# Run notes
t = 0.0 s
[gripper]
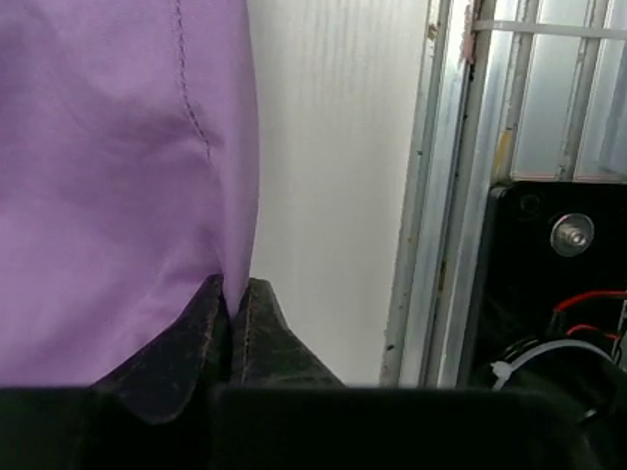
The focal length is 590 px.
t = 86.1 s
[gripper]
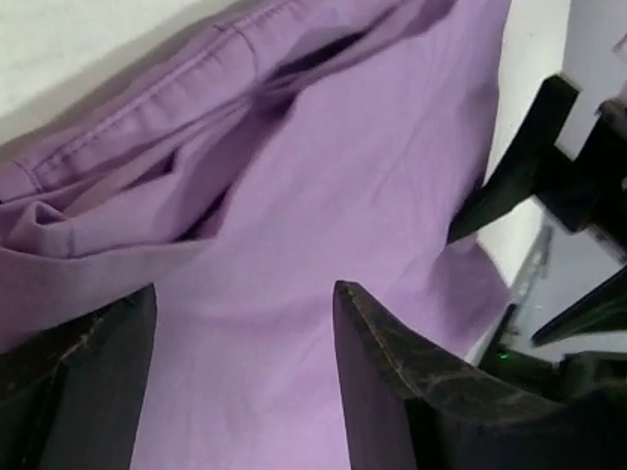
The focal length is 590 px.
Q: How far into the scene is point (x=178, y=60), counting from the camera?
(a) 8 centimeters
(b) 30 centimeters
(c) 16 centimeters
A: c
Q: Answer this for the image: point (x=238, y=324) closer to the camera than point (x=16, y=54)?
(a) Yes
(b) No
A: b
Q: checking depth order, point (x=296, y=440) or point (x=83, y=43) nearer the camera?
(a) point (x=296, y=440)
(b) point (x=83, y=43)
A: b
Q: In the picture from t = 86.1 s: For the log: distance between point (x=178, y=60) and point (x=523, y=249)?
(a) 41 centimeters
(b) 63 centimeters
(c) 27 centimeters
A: b
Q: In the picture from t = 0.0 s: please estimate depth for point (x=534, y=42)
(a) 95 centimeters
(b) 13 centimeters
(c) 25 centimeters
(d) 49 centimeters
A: c
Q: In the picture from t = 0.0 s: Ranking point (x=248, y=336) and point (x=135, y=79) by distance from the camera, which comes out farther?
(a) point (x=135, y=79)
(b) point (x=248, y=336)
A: a
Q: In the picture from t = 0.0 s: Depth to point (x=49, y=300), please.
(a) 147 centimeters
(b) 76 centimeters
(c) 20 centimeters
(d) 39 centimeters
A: c
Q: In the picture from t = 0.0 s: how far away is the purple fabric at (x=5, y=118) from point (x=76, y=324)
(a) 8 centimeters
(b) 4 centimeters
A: a
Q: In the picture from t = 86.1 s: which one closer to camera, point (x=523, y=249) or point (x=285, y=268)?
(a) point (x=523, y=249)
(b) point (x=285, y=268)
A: b
